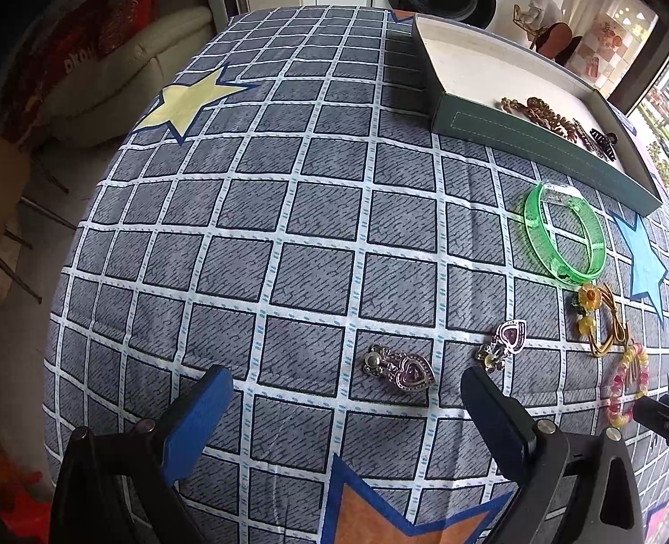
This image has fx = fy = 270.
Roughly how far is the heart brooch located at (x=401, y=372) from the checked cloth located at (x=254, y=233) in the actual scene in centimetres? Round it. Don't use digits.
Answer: ten centimetres
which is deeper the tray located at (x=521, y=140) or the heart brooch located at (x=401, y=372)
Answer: the tray
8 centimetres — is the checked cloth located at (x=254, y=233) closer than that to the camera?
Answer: no
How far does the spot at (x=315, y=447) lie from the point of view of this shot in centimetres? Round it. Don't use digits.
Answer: eleven centimetres
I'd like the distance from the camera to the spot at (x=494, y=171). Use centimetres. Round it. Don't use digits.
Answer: sixteen centimetres
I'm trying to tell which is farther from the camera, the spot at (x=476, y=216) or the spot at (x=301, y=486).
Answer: the spot at (x=476, y=216)
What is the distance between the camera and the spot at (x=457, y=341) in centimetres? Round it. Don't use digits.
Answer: twelve centimetres
